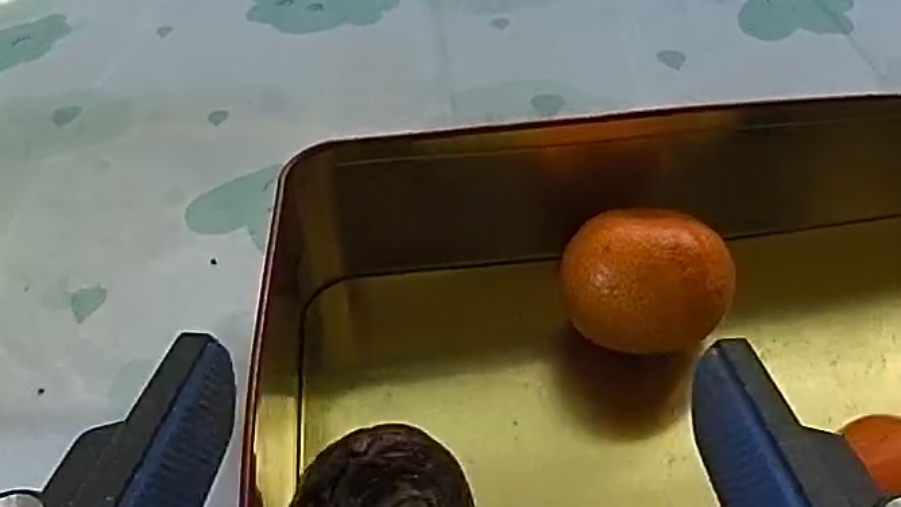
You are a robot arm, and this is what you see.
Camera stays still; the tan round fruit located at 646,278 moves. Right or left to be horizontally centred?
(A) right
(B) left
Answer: B
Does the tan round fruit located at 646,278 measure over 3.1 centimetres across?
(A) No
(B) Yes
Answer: B
